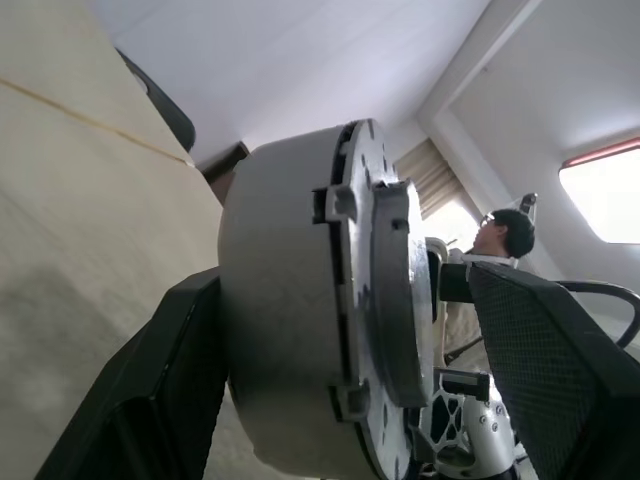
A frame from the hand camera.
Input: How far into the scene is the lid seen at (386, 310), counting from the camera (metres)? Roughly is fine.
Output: 0.08 m
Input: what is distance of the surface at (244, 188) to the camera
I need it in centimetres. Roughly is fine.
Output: 9 cm
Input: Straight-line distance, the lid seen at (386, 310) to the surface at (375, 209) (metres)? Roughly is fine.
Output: 0.02 m
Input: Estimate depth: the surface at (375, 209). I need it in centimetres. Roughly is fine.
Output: 9 cm
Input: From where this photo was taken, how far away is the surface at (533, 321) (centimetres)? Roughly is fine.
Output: 7 cm
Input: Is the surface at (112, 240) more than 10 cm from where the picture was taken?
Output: yes
